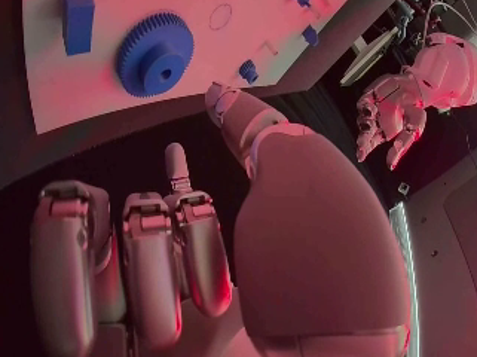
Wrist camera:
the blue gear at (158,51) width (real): 5.6 centimeters
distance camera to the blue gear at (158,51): 12.2 centimeters
